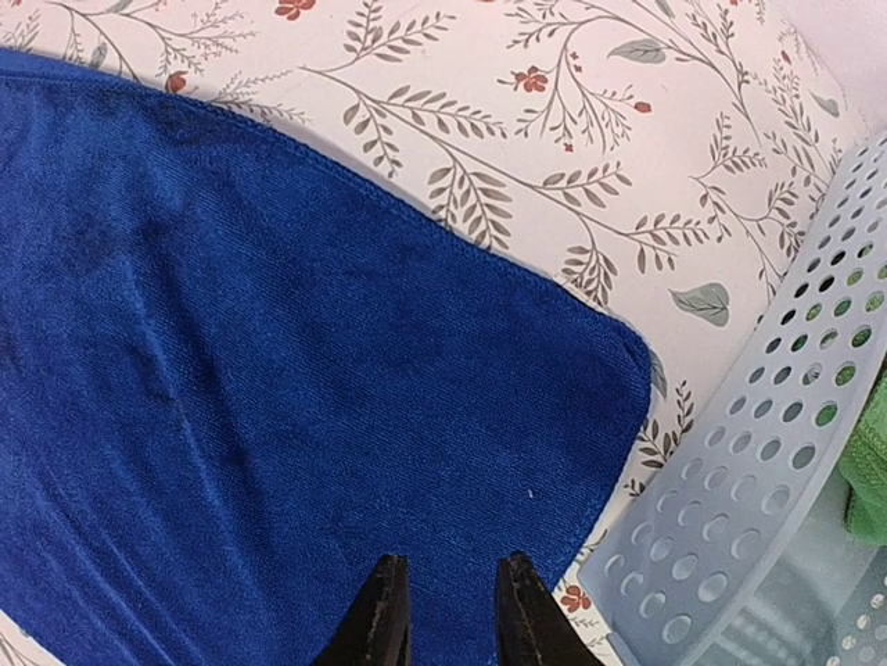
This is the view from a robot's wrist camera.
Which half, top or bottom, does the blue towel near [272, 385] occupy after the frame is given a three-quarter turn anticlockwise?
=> top
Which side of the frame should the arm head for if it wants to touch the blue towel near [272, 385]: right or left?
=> left
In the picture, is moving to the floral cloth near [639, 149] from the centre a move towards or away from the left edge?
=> away from
